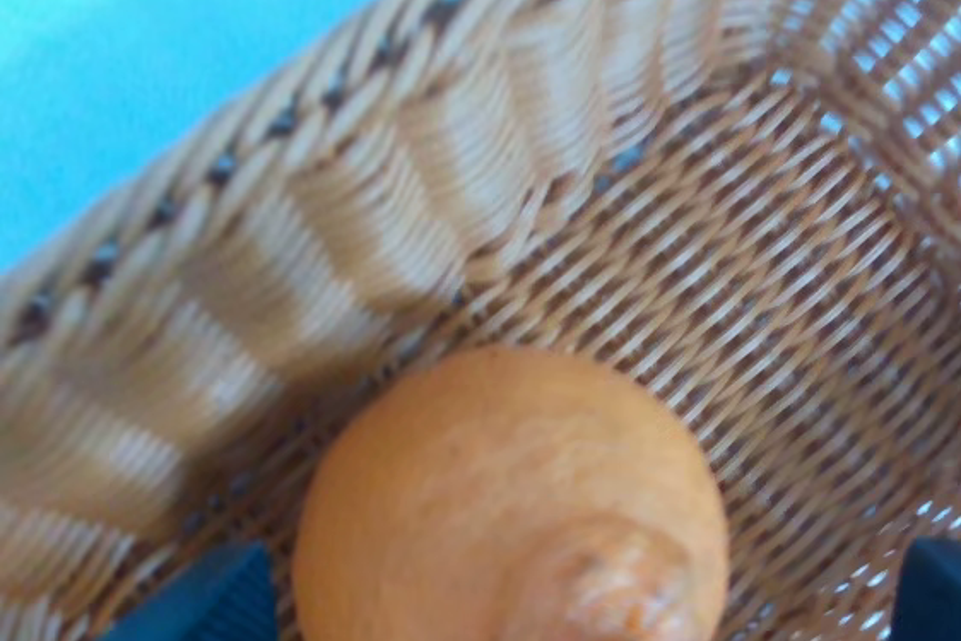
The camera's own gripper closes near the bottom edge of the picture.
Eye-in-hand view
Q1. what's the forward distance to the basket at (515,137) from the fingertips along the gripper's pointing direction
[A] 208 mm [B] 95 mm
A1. [B] 95 mm

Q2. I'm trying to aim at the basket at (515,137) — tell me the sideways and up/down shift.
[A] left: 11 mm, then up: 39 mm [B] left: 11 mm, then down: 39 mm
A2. [A] left: 11 mm, then up: 39 mm

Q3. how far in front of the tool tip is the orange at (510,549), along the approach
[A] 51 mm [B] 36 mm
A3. [B] 36 mm

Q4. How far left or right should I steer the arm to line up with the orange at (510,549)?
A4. left: 10 mm

